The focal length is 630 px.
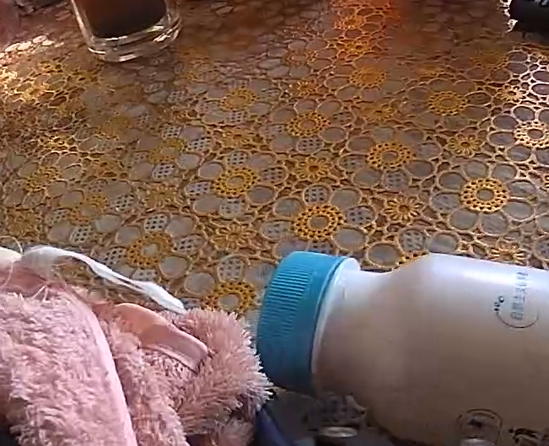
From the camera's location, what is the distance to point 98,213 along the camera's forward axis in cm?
27.5

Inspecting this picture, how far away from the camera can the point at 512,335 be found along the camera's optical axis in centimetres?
13.9

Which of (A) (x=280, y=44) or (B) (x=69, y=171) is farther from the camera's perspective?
(A) (x=280, y=44)

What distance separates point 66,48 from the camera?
422 mm

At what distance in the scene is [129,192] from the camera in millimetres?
282

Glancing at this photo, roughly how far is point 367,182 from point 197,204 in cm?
7.2

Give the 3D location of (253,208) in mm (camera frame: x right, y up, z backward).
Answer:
(-9, 6, -260)

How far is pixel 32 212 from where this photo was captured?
0.936 feet

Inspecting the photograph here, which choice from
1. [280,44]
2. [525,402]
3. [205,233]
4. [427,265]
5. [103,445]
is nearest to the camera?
[103,445]

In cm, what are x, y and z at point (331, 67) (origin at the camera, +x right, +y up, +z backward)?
(3.2, 8.3, -33.3)

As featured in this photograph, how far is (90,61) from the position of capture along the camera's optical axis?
0.396 meters

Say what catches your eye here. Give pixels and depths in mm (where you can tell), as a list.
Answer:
- gold lace tablecloth [329,131]
- blue cap [298,321]: 160 mm
- fluffy pink towel [76,367]: 111 mm

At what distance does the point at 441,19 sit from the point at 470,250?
0.615 ft

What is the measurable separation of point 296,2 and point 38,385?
1.160ft

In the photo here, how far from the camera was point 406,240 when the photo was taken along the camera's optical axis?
0.234m

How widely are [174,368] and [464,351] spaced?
2.63 inches

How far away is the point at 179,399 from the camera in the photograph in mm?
127

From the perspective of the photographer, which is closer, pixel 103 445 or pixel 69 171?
pixel 103 445
